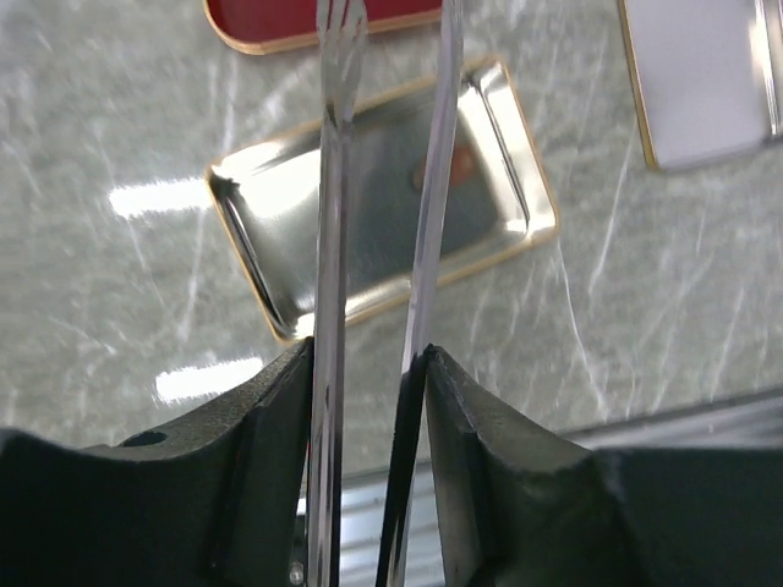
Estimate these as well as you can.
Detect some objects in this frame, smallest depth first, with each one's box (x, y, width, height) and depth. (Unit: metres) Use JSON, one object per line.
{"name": "silver rectangular tray", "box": [207, 59, 351, 281], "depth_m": 0.319}
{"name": "small brown food piece", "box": [412, 144, 65, 47], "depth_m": 0.332}
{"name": "silver rectangular tray", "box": [619, 0, 164, 170], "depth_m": 0.355}

